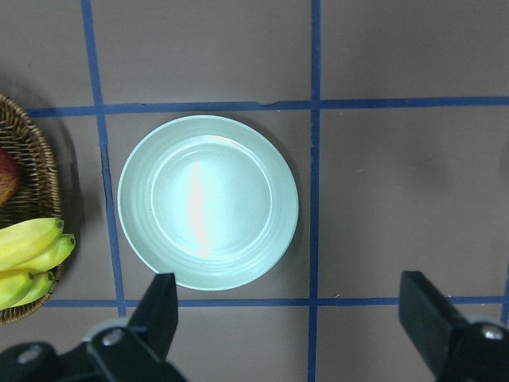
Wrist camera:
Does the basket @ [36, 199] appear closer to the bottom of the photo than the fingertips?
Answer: no
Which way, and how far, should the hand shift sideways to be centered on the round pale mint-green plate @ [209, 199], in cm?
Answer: left by 7.6
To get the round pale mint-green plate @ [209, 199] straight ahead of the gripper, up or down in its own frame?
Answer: down
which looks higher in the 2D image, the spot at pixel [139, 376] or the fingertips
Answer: the fingertips
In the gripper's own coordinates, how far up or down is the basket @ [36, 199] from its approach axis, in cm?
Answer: down by 2.8
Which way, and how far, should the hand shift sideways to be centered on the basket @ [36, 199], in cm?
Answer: left by 27.6
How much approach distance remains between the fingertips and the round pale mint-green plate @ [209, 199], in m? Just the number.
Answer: 0.265
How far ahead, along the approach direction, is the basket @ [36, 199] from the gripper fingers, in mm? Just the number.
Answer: 261
